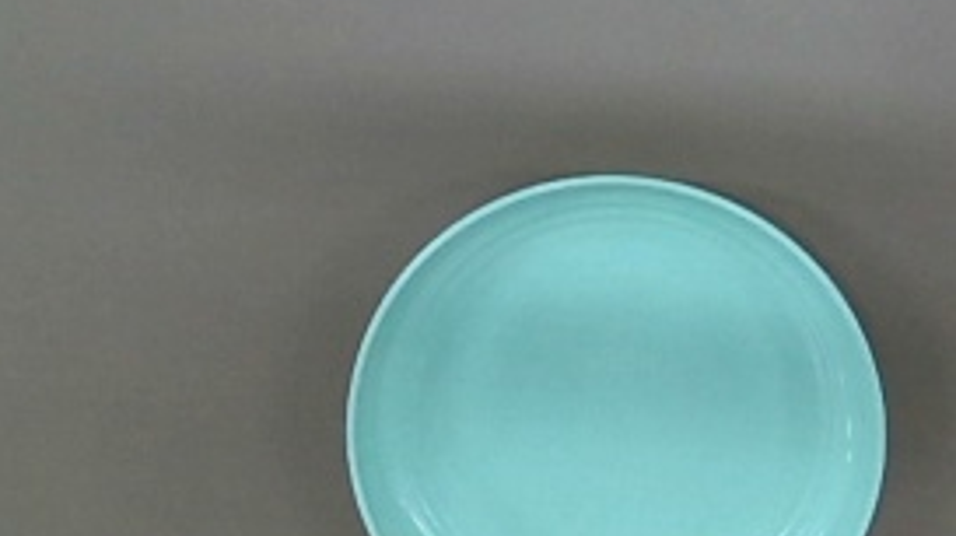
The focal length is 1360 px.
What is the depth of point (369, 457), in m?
0.503
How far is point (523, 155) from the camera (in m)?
0.510
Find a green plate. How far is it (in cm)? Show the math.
Location: (618, 418)
Endpoints: (348, 432), (884, 432)
Size in the image = 884 - 348 = 536 px
True size ≈ 19.7 cm
Depth = focal length × true size / size in the image = 1360 × 19.7 / 536 = 50.0 cm
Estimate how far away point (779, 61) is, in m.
0.504
